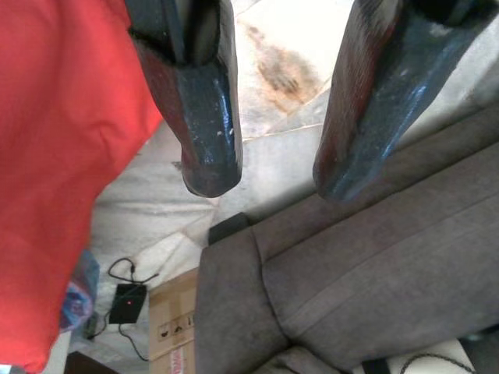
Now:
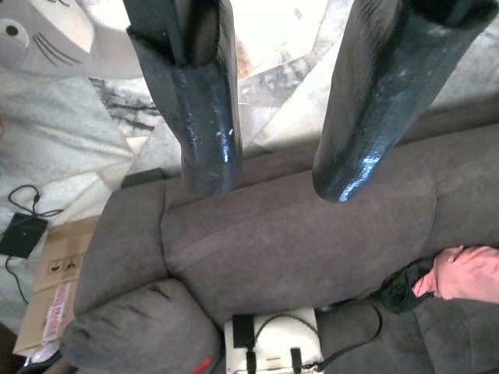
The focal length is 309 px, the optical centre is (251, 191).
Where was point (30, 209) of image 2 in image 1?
[129, 279]
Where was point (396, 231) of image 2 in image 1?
out of view
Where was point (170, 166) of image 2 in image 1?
[251, 208]
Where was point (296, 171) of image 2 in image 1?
[402, 186]
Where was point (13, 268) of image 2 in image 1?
[126, 331]
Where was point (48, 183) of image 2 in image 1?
[140, 252]
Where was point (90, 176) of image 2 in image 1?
[176, 236]
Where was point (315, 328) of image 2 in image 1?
[471, 369]
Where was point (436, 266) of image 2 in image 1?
out of view
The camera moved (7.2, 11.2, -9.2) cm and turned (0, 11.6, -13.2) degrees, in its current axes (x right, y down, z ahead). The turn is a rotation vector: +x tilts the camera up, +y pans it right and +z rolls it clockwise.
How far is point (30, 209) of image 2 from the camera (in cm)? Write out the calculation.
In image 1: (129, 279)
Lens distortion: small
Corrected for the turn = (129, 279) rotated by (0, -11.6, 13.2) degrees = (30, 248)
Disparity in y = 248 - 209 = 39 px
Pixels from centre = 248 - 191 = 57 px
Depth = (focal length * move down - pixels from centre * move ahead) / disparity = (309 * 11.2 - 57 * (-9.2)) / 39 = (3460.8 - (-524.4)) / 39 = 3985.2 / 39 = 102.2 cm
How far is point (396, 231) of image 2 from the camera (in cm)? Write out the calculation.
In image 1: out of view, so can't triangulate
Depth by eye ≈ 79.8 cm
